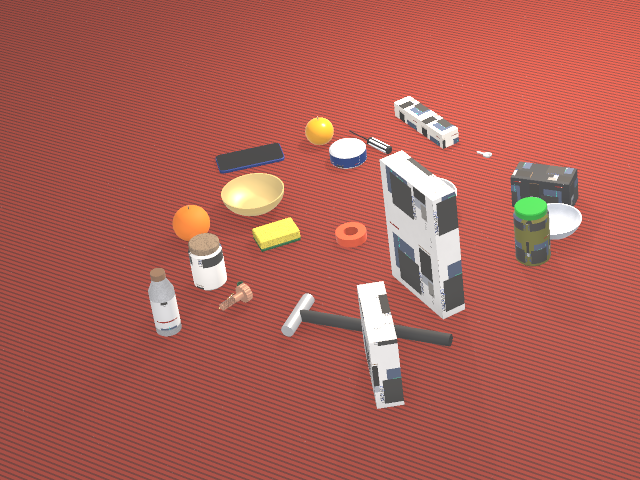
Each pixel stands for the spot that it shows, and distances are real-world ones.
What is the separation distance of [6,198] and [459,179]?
1.05 metres

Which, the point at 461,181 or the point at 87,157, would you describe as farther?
the point at 87,157

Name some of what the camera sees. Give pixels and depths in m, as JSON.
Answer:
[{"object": "bottle", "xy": [163, 304], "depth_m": 3.447}]

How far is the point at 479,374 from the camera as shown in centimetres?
328.6

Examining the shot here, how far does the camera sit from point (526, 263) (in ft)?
11.61

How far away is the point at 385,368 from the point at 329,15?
159.5cm

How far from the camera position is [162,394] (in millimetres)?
3345

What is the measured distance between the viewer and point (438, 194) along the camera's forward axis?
10.781 feet

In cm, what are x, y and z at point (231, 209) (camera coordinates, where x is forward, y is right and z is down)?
(378.5, -19.5, -6.7)

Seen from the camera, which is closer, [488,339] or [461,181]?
[488,339]

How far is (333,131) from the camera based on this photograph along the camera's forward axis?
4008mm

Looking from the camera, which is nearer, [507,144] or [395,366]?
[395,366]

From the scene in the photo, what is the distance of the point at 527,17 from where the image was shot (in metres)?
4.41

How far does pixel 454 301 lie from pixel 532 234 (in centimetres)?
22.0

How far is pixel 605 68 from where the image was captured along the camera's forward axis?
4159 mm

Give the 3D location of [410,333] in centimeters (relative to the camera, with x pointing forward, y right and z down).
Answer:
(337.7, 17.8, 18.3)

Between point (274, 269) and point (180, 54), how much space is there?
1.02m

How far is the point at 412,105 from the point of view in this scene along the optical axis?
4.05 meters
